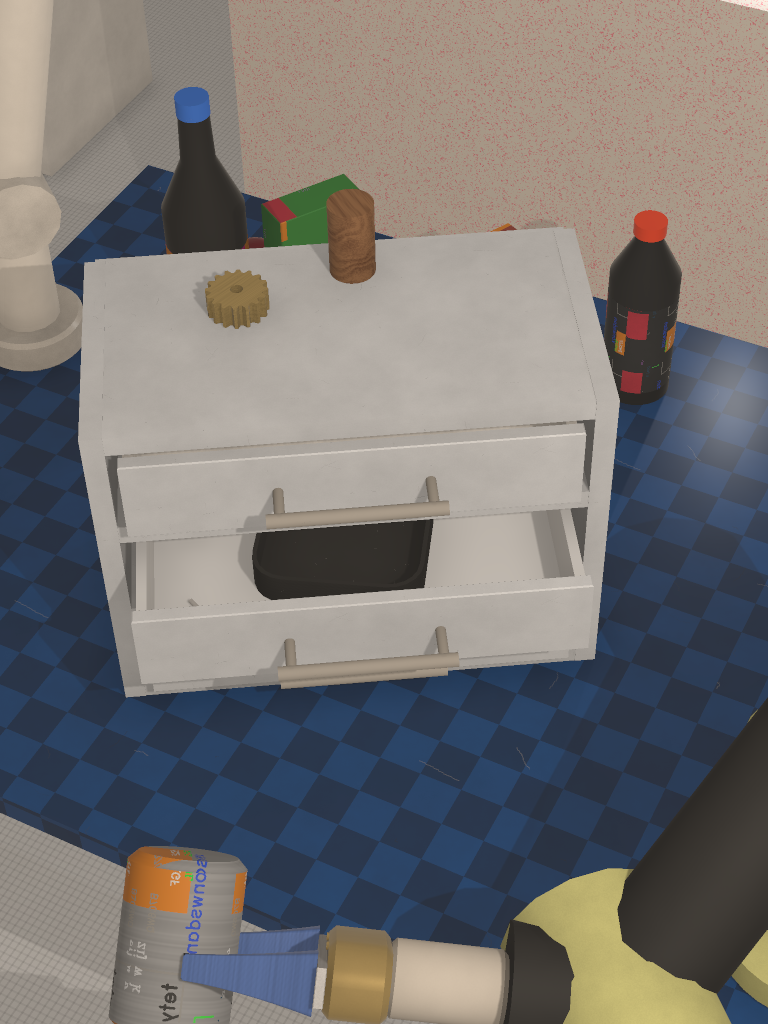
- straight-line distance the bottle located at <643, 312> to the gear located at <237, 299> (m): 0.45
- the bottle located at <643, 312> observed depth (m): 1.69
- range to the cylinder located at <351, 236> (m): 1.42
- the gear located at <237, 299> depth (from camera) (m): 1.41
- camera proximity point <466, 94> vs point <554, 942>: point <554, 942>
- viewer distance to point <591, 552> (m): 1.46
